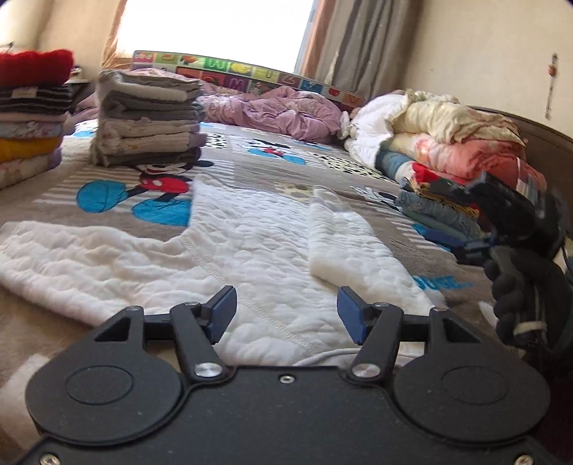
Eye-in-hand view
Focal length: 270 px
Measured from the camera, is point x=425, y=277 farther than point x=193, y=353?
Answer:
Yep.
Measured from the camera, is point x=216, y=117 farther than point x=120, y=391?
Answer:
Yep.
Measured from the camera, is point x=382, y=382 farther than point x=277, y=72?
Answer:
Nope.
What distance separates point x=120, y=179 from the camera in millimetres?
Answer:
~366 millimetres.
